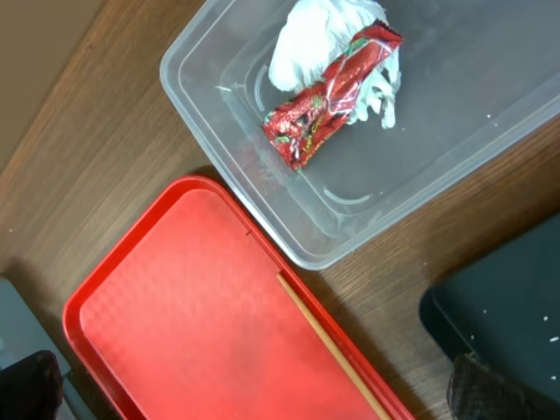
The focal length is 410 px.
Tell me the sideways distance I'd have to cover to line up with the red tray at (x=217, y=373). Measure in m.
0.041 m left
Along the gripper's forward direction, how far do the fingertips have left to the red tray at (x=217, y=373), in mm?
~257 mm
